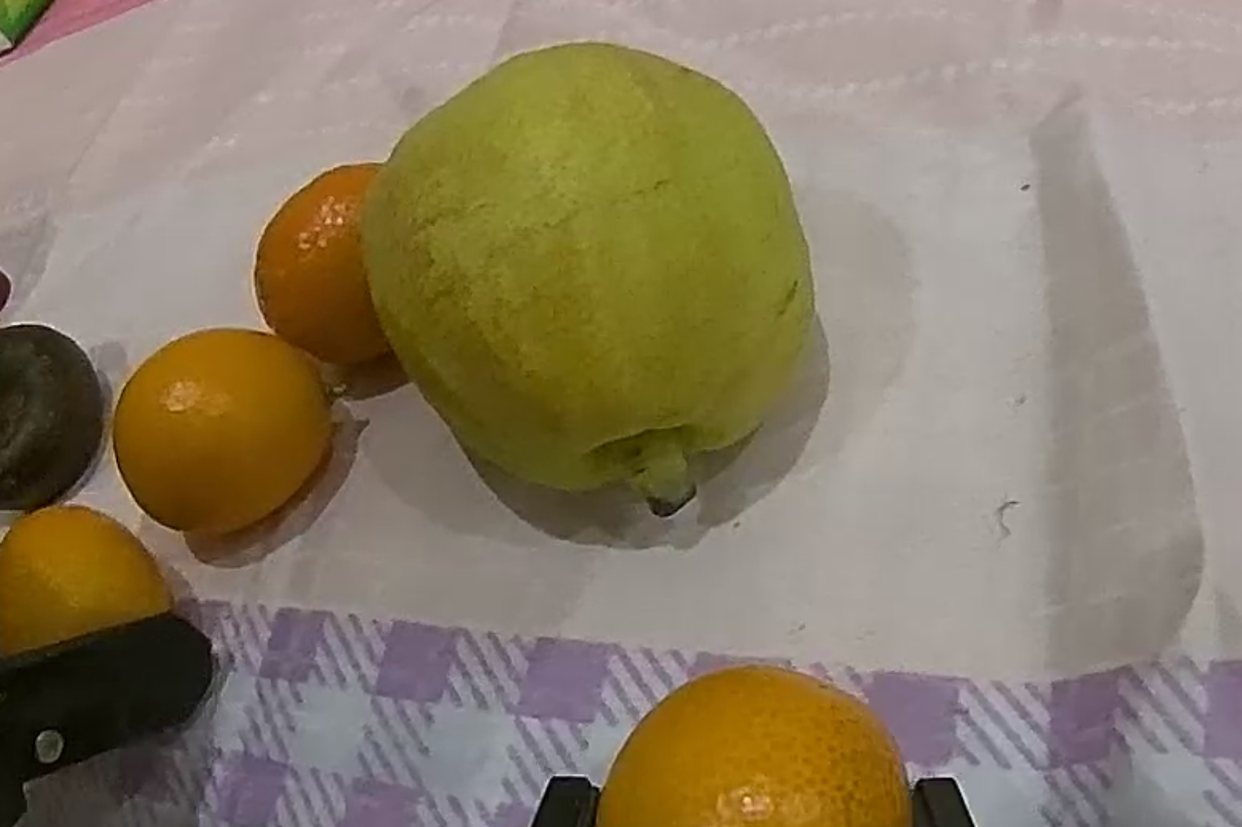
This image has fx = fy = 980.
From the camera's view, a person staring at the dark brown round fruit at (23, 405) hears 'look at the small orange at (758, 808)'. Which way do they turn, right or left? Answer in JSON.
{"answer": "right"}
In normalised coordinates running from -1 at the left edge to +1 at the right edge, is the dark brown round fruit at (23, 405)'s horizontal coordinate negative or positive? Answer in JSON.
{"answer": "negative"}
Flicking between left and right images of a stereo camera here, which would appear to jump less: the small orange at (758, 808) or the dark brown round fruit at (23, 405)? Answer in JSON.
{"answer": "the dark brown round fruit"}
